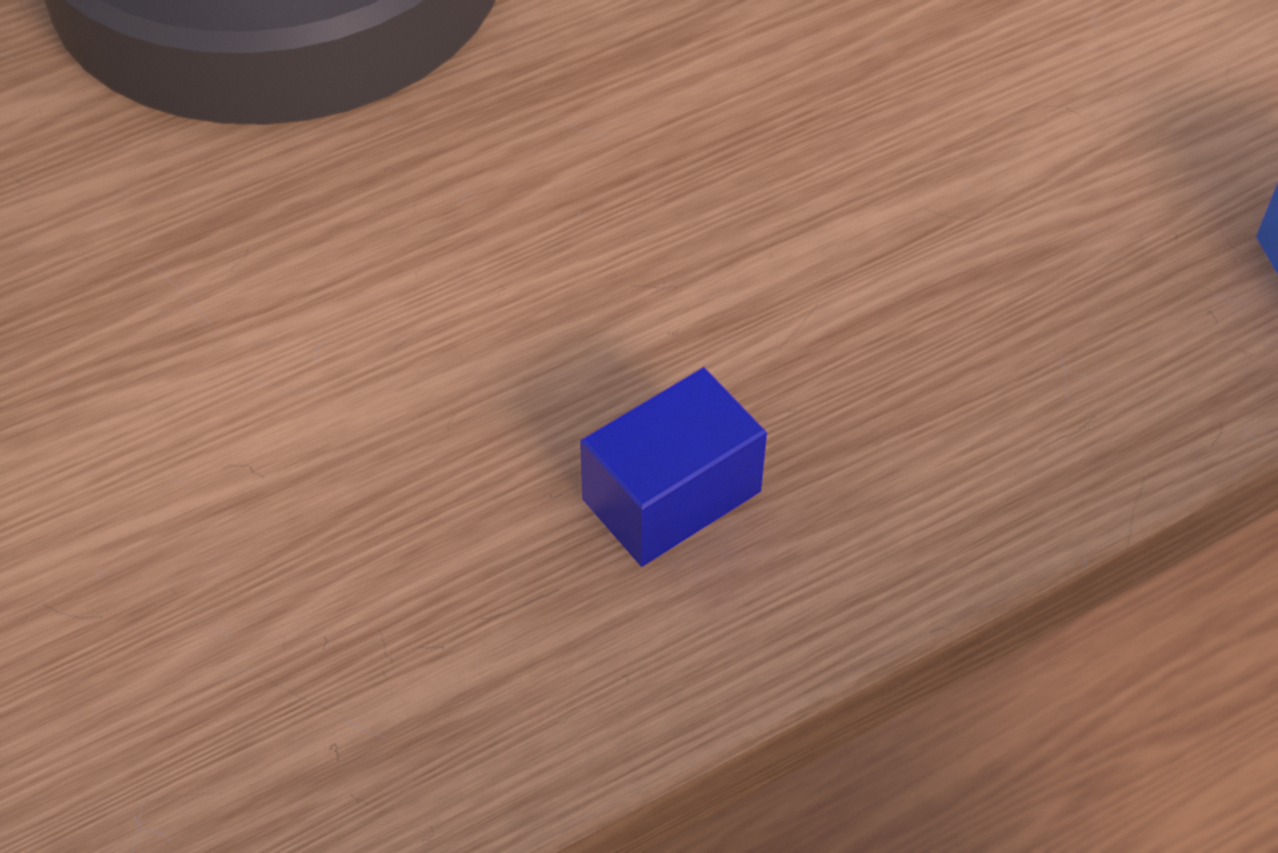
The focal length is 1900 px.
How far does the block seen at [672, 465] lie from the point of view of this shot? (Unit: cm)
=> About 43.7 centimeters.
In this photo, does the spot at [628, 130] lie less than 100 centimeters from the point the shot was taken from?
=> Yes.
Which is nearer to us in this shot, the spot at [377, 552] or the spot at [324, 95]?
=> The spot at [377, 552].
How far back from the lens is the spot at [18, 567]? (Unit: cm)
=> About 45.2 centimeters.
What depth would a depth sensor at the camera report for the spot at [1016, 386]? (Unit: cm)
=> About 48.4 centimeters.
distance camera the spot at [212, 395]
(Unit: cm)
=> About 48.2 centimeters.
